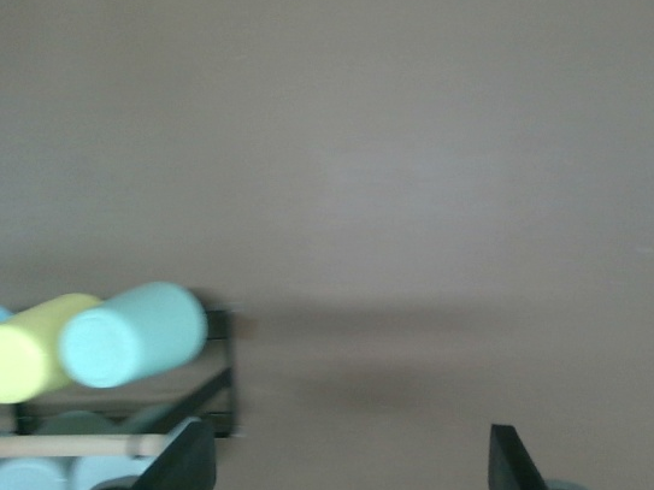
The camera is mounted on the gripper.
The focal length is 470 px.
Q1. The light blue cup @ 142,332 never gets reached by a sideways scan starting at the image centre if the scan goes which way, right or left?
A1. right

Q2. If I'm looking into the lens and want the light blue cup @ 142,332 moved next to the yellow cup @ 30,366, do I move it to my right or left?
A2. right

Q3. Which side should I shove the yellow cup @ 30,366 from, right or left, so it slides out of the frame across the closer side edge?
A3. right

